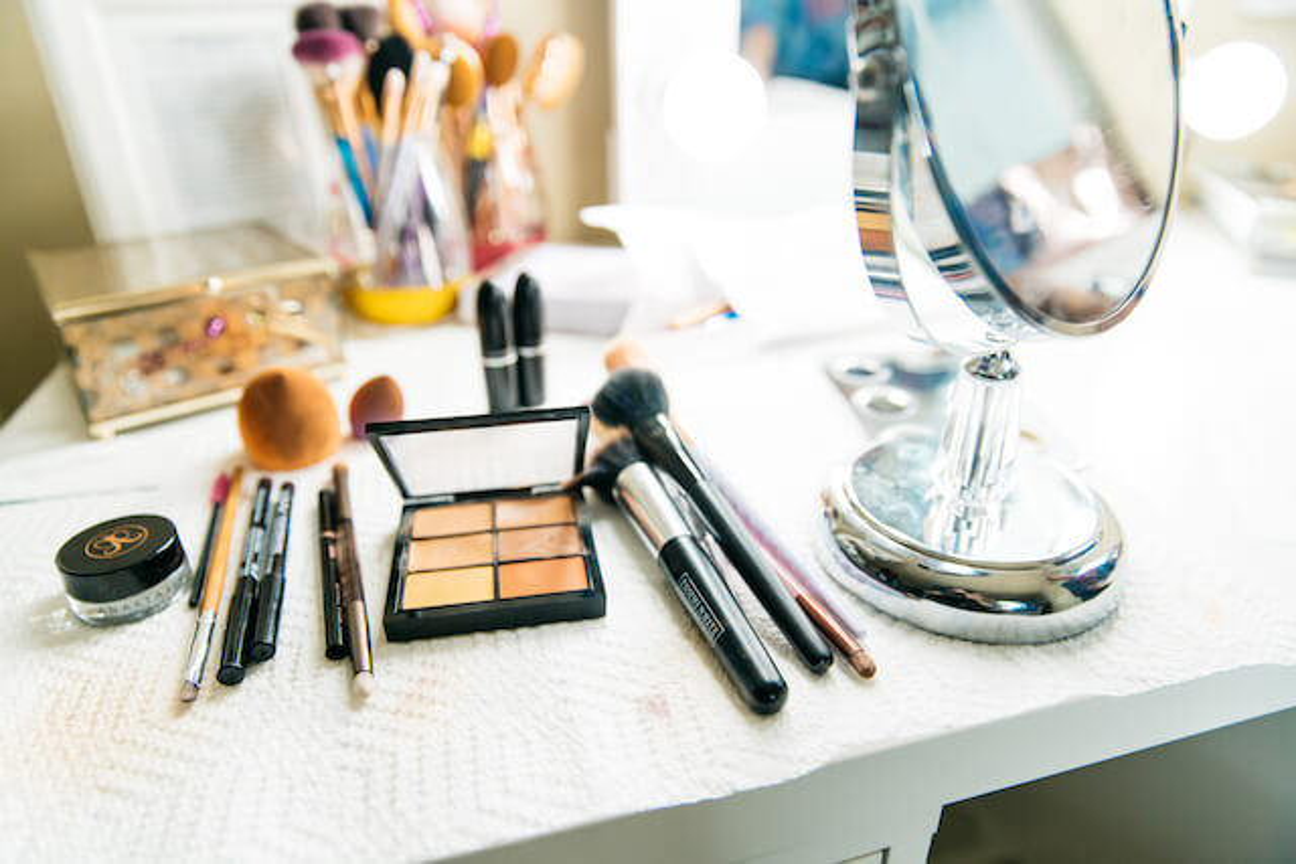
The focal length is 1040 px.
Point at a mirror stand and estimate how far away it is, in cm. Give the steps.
Position in the image: (977, 523)
Endpoints: (855, 460), (1116, 599)
Size in pixels = √((1116 − 855)² + (599 − 460)²) = 296 px
Actual size ≈ 11.9 cm
Distance = focal length × actual size ÷ size in pixels = 1040 × 11.9 ÷ 296 = 41.8 cm
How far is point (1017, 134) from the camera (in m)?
0.35
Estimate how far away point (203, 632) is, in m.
0.39
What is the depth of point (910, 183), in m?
0.33
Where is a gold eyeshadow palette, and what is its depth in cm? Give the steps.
Position in the image: (489, 523)
Endpoints: (480, 630), (495, 415)
Size in pixels = √((495 − 480)² + (630 − 415)²) = 216 px
Actual size ≈ 9.0 cm
Distance = focal length × actual size ÷ size in pixels = 1040 × 9.0 ÷ 216 = 43.3 cm
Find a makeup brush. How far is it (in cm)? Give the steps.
Position in the image: (766, 537)
Endpoints: (612, 342), (871, 674)
Size in pixels = √((871 − 612)² + (674 − 342)²) = 421 px
Actual size ≈ 16.4 cm
Distance = focal length × actual size ÷ size in pixels = 1040 × 16.4 ÷ 421 = 40.5 cm
